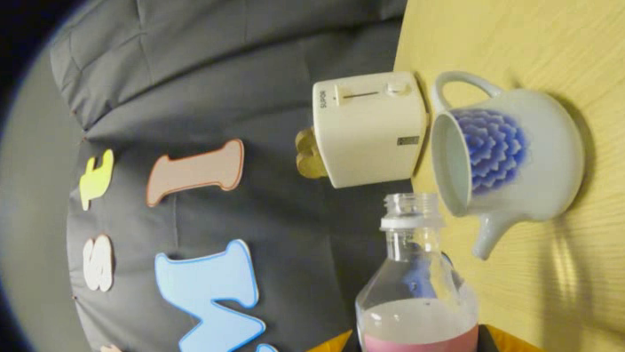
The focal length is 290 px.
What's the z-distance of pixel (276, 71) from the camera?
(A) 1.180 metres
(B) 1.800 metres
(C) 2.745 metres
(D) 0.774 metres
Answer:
(D) 0.774 metres
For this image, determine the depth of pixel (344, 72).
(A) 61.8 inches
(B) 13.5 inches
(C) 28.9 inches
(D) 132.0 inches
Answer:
(C) 28.9 inches
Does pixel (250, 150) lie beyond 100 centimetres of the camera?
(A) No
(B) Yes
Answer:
(A) No
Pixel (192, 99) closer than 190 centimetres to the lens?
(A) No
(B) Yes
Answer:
(B) Yes
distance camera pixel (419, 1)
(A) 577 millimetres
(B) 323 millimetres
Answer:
(B) 323 millimetres
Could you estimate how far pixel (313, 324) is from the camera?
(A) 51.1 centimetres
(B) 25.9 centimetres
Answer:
(A) 51.1 centimetres
